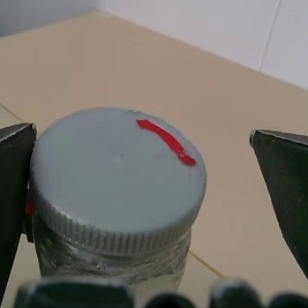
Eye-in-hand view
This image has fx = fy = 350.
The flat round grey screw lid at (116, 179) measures 4.1 cm across.
